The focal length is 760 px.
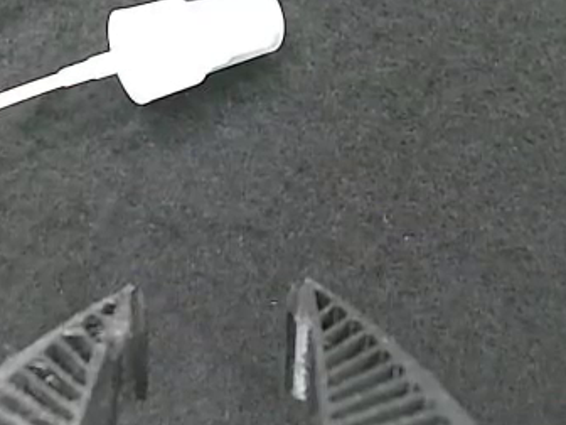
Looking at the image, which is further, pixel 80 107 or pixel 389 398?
pixel 80 107

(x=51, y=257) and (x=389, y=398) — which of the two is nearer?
(x=389, y=398)

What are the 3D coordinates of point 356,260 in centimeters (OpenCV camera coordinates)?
(1.8, 1.2, 19.3)

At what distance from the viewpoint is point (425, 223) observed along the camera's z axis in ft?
0.66

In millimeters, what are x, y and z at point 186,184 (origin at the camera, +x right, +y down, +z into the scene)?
(-24, -7, 187)

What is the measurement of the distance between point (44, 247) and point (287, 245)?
5.8 cm

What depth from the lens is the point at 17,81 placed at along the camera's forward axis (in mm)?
182

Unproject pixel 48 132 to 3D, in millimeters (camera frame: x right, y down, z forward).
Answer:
(-57, -19, 181)

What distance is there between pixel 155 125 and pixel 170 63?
1.8 cm

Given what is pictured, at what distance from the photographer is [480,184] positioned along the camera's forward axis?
210 millimetres

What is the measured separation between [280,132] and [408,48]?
48mm

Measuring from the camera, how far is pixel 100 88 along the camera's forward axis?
0.19 meters

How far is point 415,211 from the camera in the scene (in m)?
0.20

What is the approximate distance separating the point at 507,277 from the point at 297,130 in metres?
0.07

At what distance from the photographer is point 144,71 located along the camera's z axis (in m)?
0.18

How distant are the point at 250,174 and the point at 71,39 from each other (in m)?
0.06

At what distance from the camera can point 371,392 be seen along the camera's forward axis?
0.10 m

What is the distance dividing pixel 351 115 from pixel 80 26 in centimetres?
7.5

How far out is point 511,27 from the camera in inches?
9.03

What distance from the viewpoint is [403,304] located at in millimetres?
193
